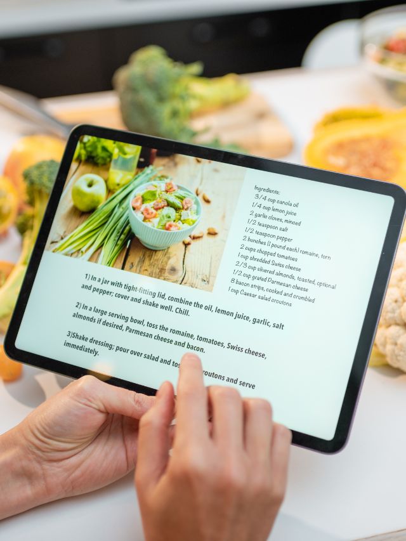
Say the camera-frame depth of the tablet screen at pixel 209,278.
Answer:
58.0 cm
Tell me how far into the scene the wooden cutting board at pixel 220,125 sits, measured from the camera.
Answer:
95.2 cm
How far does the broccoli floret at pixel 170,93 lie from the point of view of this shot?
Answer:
90.0 cm
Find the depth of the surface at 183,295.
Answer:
58.0 cm
